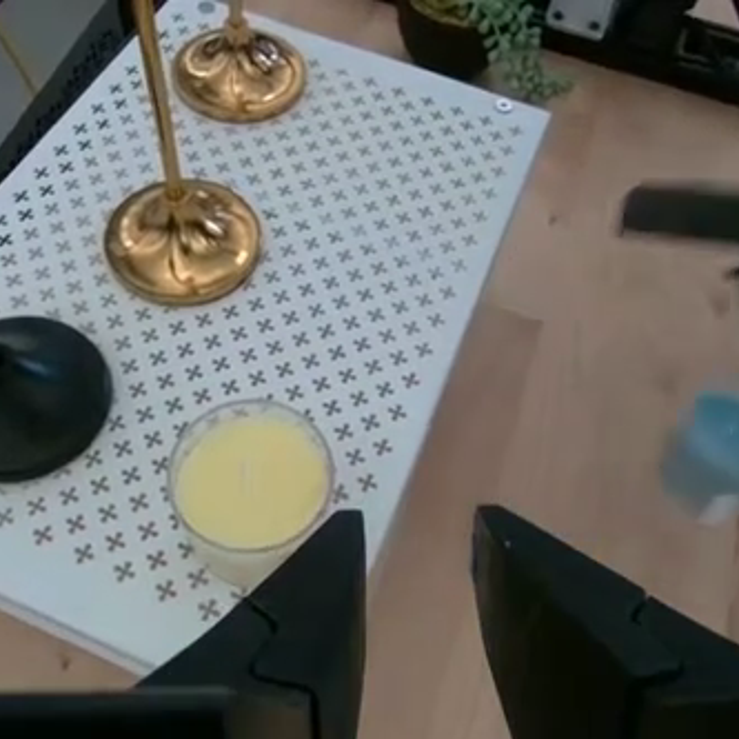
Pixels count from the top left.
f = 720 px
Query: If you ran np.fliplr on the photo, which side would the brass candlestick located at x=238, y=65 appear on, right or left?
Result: right
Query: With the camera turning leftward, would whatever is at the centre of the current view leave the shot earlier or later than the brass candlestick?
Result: earlier
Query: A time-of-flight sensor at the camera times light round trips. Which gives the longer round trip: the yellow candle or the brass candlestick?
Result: the brass candlestick
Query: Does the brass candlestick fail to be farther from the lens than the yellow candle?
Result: no
